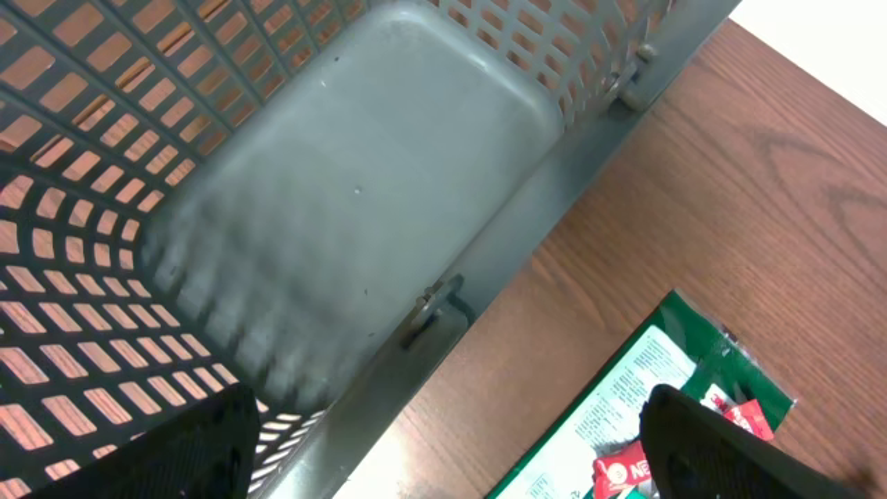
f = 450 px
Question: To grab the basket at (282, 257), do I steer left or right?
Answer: Left!

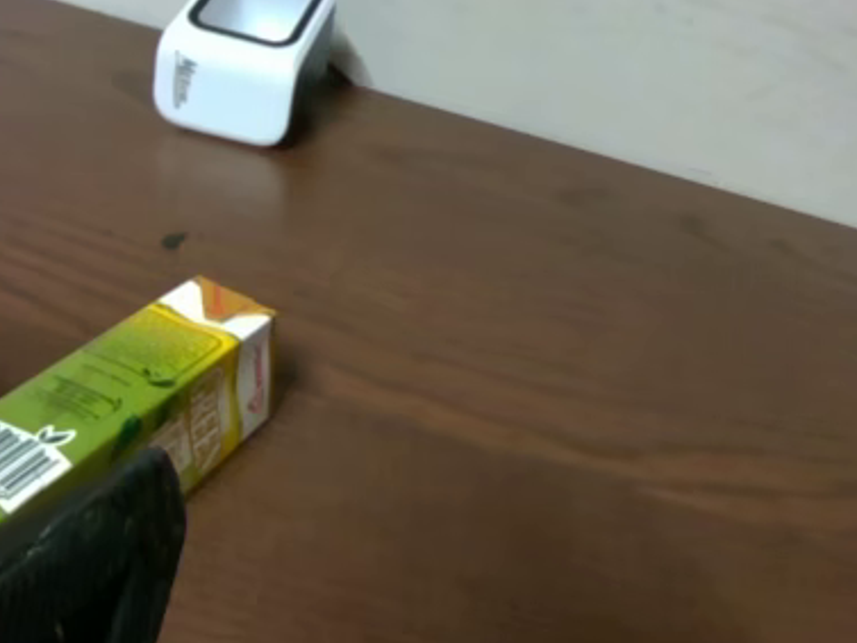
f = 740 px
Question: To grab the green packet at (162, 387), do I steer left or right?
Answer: Left!

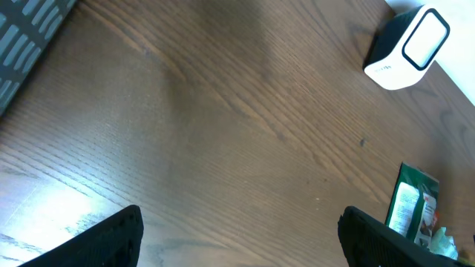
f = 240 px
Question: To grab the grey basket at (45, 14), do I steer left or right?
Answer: Left!

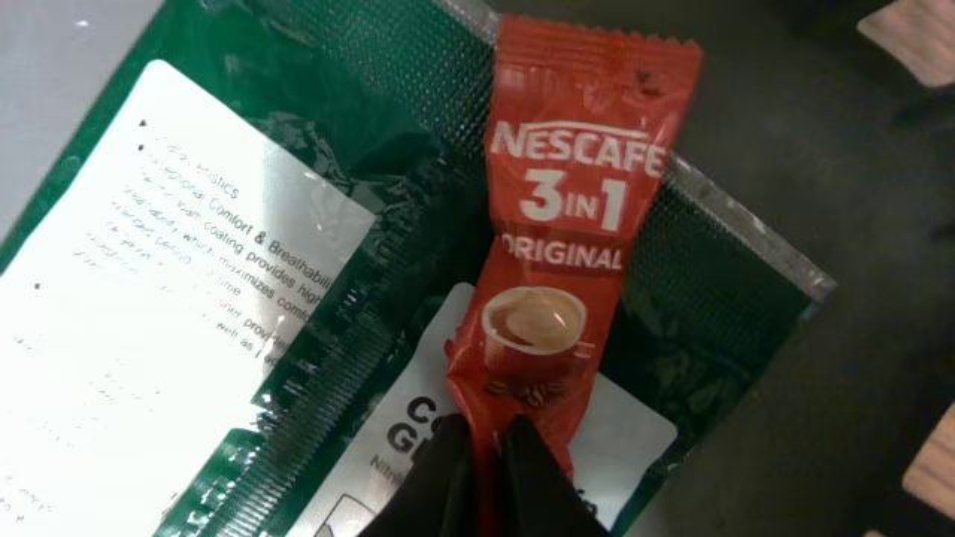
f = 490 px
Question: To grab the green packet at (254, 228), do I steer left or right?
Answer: Left!

